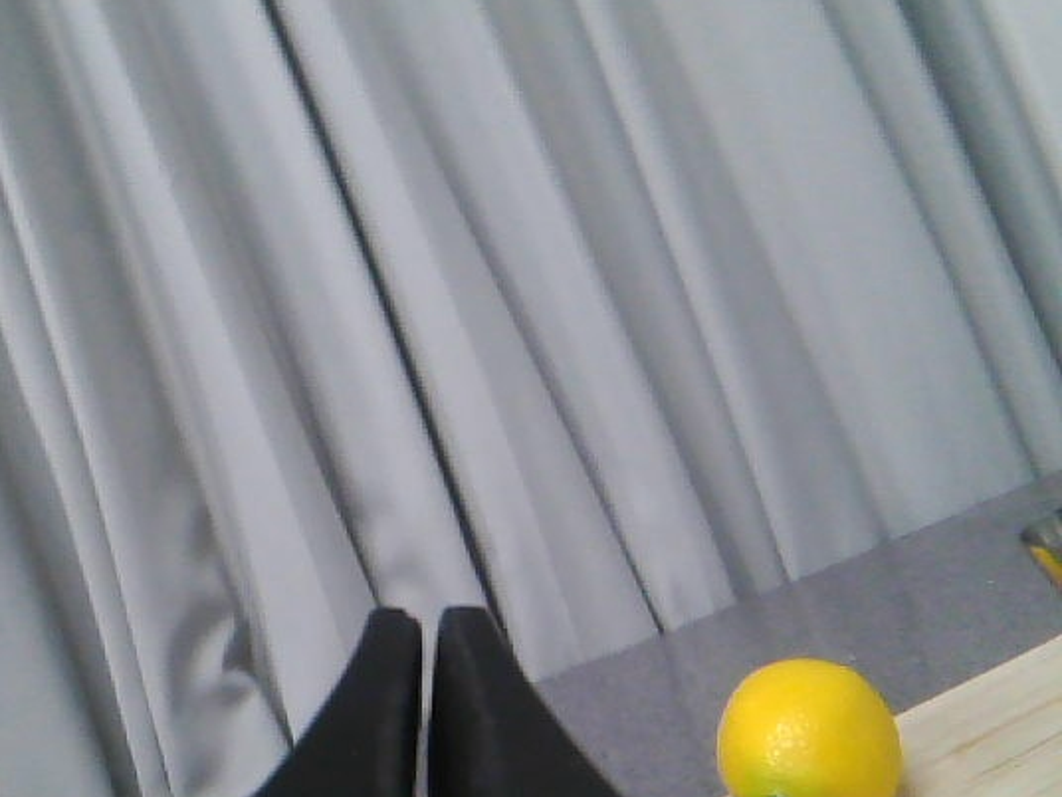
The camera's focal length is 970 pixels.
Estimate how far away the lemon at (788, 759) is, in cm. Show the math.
Physical span ≈ 6.9 cm
Endpoints: (728, 790), (889, 709)
Apparent span = √((889 - 728)² + (790 - 709)²) = 180 px
Depth = focal length × physical span / apparent span = 970 × 6.9 / 180 = 37.2 cm
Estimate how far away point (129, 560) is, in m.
0.70
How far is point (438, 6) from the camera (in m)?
0.79
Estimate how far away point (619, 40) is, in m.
0.80
